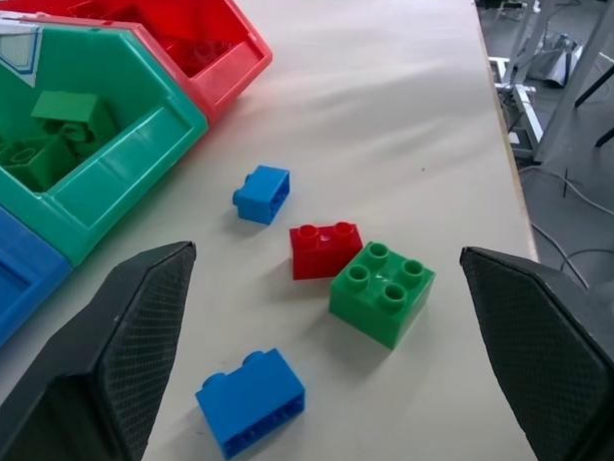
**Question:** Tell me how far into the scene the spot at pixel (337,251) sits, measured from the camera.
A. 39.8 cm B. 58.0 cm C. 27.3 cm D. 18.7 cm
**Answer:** D.

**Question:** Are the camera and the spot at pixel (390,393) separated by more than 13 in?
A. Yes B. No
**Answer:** B.

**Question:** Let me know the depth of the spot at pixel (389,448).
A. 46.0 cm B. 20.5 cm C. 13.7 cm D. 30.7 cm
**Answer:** C.

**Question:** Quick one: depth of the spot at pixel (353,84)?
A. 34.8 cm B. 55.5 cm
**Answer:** A.

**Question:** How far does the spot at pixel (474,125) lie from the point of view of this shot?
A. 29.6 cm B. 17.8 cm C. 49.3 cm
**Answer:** A.

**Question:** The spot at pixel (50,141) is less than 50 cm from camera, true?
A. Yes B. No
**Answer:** A.

